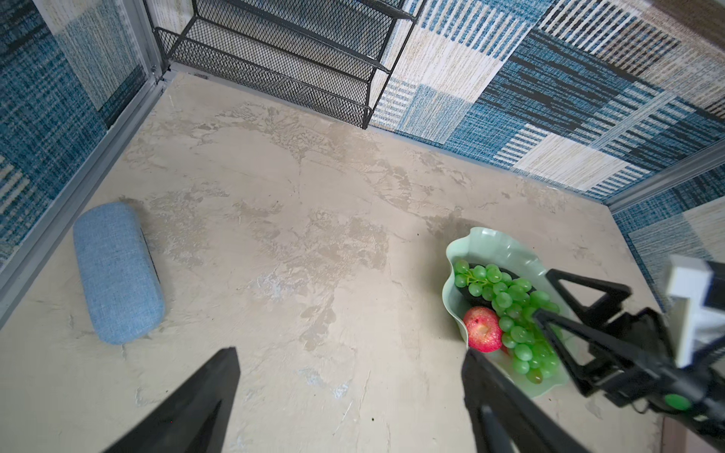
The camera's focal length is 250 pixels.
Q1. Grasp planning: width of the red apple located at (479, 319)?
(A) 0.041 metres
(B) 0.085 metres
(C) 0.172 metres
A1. A

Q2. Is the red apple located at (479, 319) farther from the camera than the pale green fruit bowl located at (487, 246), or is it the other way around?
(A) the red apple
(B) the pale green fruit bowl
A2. B

